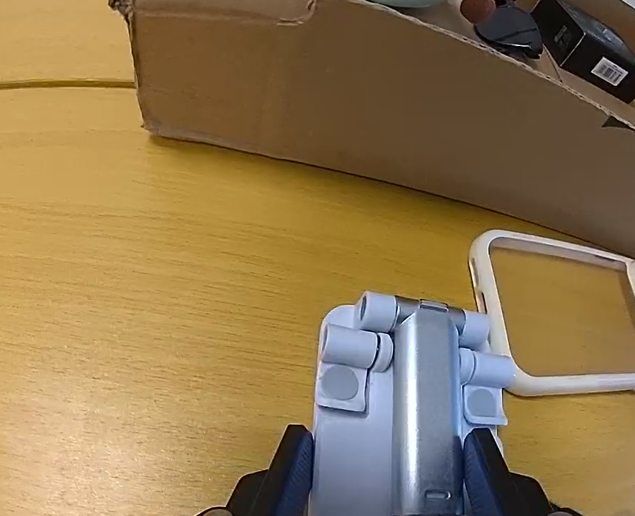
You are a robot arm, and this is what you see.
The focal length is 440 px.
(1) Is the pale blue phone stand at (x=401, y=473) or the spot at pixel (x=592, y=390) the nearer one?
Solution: the pale blue phone stand at (x=401, y=473)
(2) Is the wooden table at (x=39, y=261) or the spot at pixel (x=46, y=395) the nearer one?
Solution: the spot at pixel (x=46, y=395)
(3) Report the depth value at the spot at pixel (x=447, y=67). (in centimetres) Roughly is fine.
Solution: around 13 cm
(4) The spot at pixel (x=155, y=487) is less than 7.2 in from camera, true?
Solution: yes
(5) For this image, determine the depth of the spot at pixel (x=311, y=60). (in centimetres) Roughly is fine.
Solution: around 14 cm
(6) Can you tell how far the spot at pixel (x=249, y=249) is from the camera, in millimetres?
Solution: around 173 mm
